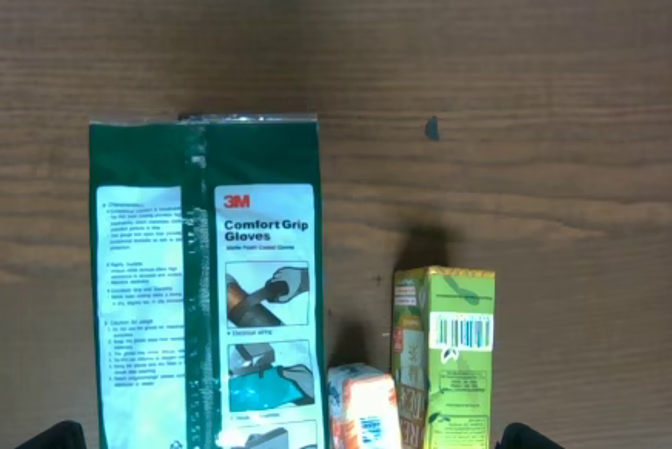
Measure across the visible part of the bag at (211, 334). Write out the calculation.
Real size: about 13.2 cm
Endpoints: (96, 339), (321, 331)
Size in pixels = sqrt((321 - 96)^2 + (339 - 331)^2) = 225 px
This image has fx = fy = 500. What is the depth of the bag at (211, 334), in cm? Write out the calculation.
Distance = focal length * real size / size in pixels = 500 * 13.2 / 225 = 29.3 cm
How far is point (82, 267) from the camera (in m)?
0.299
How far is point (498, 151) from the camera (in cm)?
33.4
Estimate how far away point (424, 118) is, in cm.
32.9
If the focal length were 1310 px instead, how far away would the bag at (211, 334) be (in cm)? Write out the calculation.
Distance = focal length * real size / size in pixels = 1310 * 13.2 / 225 = 76.9 cm
